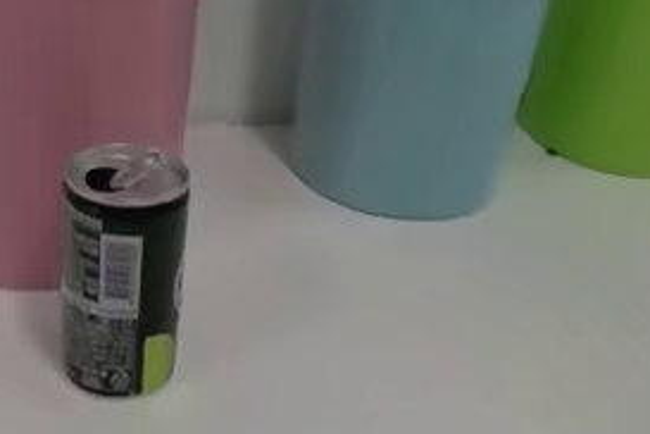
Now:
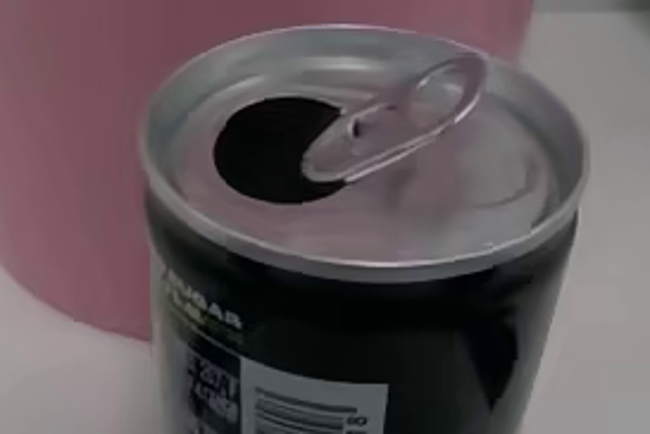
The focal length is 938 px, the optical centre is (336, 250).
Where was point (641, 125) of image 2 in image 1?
[251, 185]
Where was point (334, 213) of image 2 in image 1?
[122, 194]
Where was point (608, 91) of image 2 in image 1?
[234, 169]
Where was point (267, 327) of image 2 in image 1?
[109, 222]
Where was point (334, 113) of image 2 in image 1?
[117, 170]
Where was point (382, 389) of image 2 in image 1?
[140, 238]
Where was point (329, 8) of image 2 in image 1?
[102, 137]
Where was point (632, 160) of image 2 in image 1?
[245, 202]
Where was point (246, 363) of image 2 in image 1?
[102, 235]
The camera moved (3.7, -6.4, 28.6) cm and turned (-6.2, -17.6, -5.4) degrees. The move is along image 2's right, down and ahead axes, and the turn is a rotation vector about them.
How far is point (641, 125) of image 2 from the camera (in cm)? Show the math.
Same point in image 1: (251, 185)
Lens distortion: small
With the camera's turn undone = (251, 185) rotated by (6.2, 17.6, 5.4) degrees = (555, 85)
Parallax in x = 555 - 641 = -86 px
Pixels from centre = 555 - 336 = 219 px
Depth = (focal length * move right - pixels from centre * move ahead) / parallax = (938 * 3.7 - 219 * 28.6) / (-86) = (3470.6 - 6263.4) / (-86) = -2792.8 / (-86) = 32.5 cm
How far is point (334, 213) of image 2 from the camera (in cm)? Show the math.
Same point in image 1: (122, 194)
Lens distortion: small
With the camera's turn undone = (122, 194) rotated by (6.2, 17.6, 5.4) degrees = (424, 86)
Parallax in y = 86 - 213 = -127 px
Pixels from centre = 86 - 250 = -164 px
Depth = (focal length * move down - pixels from centre * move ahead) / parallax = (938 * (-6.4) - (-164) * 28.6) / (-127) = (-6003.2 - (-4690.4)) / (-127) = -1312.8 / (-127) = 10.3 cm
